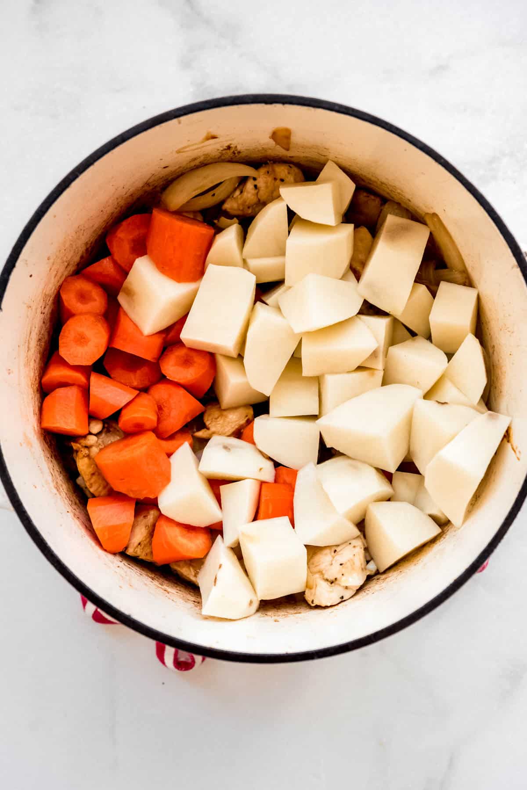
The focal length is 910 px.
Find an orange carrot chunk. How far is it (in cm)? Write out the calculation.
Location: (178, 245)
Edge pixels: (157, 208), (198, 279)
Span in pixels = √((198 − 157)² + (279 − 208)²) = 82 px
Actual span ≈ 3.6 cm
Distance = focal length × actual span ÷ span in pixels = 910 × 3.6 ÷ 82 = 40.0 cm
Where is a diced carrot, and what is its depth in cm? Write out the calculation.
Location: (135, 465)
Edge pixels: (96, 454), (169, 475)
Span in pixels = √((169 − 96)² + (475 − 454)²) = 76 px
Actual span ≈ 3.4 cm
Distance = focal length × actual span ÷ span in pixels = 910 × 3.4 ÷ 76 = 40.7 cm
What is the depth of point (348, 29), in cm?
44.4
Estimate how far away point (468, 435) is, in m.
0.386
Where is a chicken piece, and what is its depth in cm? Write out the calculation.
Location: (261, 189)
Edge pixels: (226, 211), (295, 167)
Span in pixels = √((295 − 226)² + (211 − 167)²) = 82 px
Actual span ≈ 3.7 cm
Distance = focal length × actual span ÷ span in pixels = 910 × 3.7 ÷ 82 = 41.1 cm
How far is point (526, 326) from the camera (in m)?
0.372
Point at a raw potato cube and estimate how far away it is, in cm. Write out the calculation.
Location: (463, 465)
Edge pixels: (439, 506), (495, 411)
Span in pixels = √((495 − 439)² + (506 − 411)²) = 110 px
Actual span ≈ 4.6 cm
Distance = focal length × actual span ÷ span in pixels = 910 × 4.6 ÷ 110 = 38.1 cm
